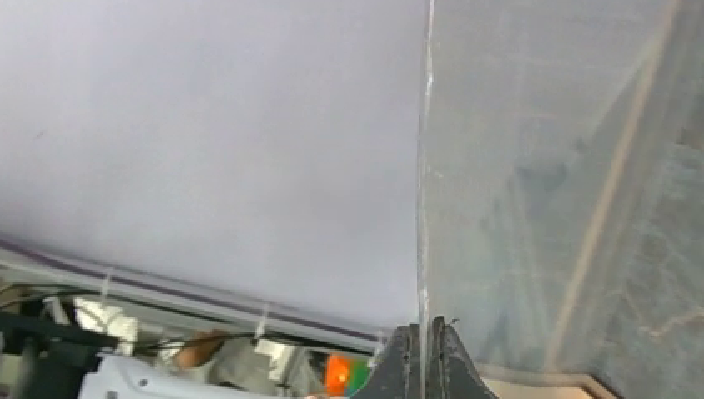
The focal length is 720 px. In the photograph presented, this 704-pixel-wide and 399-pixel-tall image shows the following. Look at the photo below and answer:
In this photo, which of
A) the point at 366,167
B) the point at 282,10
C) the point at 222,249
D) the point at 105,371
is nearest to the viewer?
the point at 105,371

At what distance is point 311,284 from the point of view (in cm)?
83.2

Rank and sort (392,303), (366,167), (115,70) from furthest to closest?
(392,303), (366,167), (115,70)

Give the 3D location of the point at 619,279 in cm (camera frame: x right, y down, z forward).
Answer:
(18.8, 5.6, 48.5)

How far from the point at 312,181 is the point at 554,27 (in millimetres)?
315

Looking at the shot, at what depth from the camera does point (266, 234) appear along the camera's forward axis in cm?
78.4

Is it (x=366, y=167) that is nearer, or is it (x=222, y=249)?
(x=366, y=167)

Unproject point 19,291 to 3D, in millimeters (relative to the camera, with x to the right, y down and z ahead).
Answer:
(-356, 101, 815)

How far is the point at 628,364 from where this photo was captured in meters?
0.447

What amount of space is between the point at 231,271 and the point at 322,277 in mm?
102

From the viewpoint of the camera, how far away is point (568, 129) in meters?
0.501

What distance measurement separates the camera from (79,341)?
49.4 cm

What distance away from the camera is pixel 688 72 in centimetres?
47.3

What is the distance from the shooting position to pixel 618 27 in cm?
49.2

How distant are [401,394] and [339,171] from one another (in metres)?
0.633

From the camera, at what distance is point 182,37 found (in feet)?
2.113

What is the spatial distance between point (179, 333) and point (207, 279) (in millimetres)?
80

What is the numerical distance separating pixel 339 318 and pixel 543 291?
38.9 centimetres

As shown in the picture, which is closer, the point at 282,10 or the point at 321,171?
the point at 282,10

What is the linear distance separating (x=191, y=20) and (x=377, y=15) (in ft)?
0.511

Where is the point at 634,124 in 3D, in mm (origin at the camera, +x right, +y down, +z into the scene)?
(199, -53, 493)

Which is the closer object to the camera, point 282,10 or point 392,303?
point 282,10

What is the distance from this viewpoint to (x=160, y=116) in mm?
696
